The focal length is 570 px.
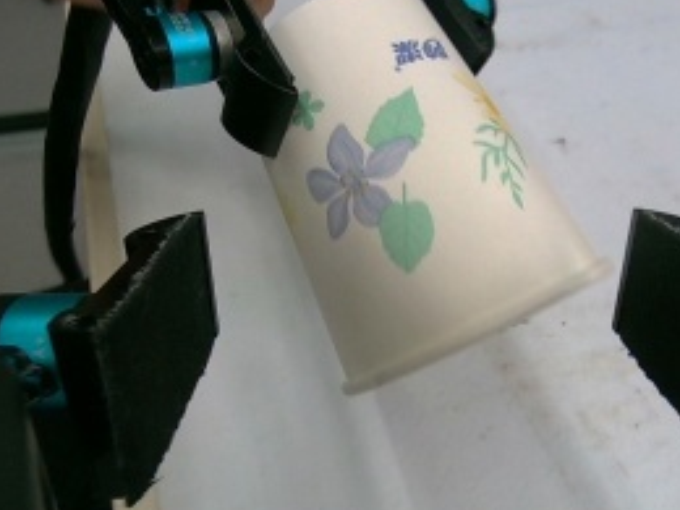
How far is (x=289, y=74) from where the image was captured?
0.119 meters

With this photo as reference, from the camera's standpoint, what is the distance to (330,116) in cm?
12.0

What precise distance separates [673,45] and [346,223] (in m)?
0.434

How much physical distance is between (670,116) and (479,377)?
0.825ft

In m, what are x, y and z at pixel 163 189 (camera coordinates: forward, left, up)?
(0.312, 0.094, 0.035)

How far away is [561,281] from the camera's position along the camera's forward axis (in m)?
0.104

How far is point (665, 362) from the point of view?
3.65 inches

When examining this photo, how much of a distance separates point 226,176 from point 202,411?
142mm

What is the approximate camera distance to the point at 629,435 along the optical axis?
215 mm

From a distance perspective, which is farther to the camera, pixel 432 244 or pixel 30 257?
pixel 30 257

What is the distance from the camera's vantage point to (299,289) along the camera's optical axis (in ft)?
0.872

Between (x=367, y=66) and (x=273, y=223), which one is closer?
(x=367, y=66)

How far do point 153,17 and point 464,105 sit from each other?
0.224ft

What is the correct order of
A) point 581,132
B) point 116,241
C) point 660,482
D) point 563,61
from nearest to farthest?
1. point 660,482
2. point 116,241
3. point 581,132
4. point 563,61

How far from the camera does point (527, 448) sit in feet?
0.697

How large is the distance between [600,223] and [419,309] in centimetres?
22.7

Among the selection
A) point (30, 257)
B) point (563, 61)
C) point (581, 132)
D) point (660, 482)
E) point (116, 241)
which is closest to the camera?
point (660, 482)

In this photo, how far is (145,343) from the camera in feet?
0.270

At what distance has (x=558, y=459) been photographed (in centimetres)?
20.9

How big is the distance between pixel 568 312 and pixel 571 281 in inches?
6.51

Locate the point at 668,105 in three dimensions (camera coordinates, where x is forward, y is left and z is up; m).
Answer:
(0.375, -0.222, 0.101)

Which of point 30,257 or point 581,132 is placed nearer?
point 581,132

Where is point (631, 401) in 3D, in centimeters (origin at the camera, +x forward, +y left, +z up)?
(22.5, -12.0, -6.0)
